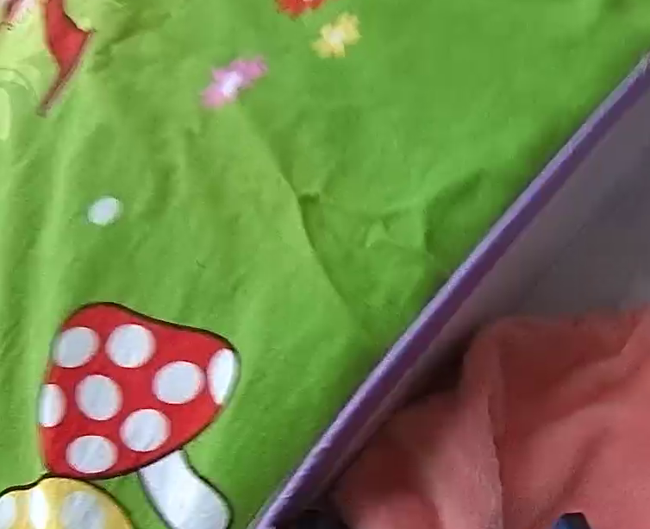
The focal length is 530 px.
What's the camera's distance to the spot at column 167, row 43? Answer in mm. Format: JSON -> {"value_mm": 182}
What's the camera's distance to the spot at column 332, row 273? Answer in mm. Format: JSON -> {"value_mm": 125}
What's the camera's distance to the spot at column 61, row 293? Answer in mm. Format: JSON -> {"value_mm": 146}
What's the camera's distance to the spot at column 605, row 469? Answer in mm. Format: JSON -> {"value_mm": 133}
